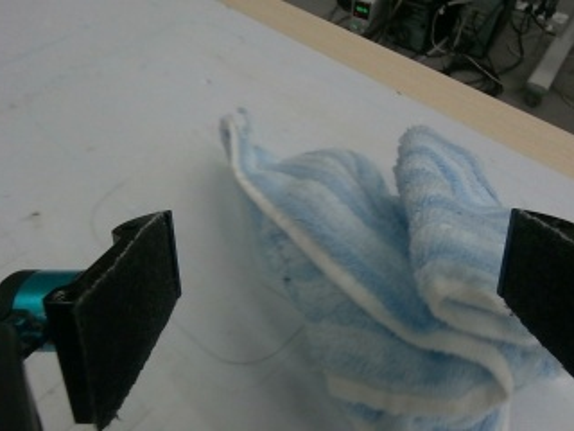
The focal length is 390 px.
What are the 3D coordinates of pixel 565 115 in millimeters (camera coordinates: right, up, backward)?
(929, 332, -1264)

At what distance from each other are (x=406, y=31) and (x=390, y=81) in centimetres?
133.2

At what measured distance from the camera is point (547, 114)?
1.27m

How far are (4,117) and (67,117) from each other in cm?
4.5

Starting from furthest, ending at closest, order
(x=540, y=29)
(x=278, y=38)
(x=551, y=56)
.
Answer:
1. (x=540, y=29)
2. (x=551, y=56)
3. (x=278, y=38)

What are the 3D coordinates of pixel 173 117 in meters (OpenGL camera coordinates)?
(-0.081, 0.070, -0.281)

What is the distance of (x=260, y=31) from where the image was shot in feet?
1.15

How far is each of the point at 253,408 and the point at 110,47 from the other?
12.39 inches

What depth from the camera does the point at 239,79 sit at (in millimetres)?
308

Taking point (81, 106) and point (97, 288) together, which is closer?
point (97, 288)

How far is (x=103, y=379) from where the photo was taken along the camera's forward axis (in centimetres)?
6.6

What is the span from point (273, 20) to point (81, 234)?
0.863 ft

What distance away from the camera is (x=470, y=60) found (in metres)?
1.43

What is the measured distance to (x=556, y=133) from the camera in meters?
0.28

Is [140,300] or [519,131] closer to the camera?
[140,300]

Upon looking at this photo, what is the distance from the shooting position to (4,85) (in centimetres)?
30.5

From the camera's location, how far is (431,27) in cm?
141.2
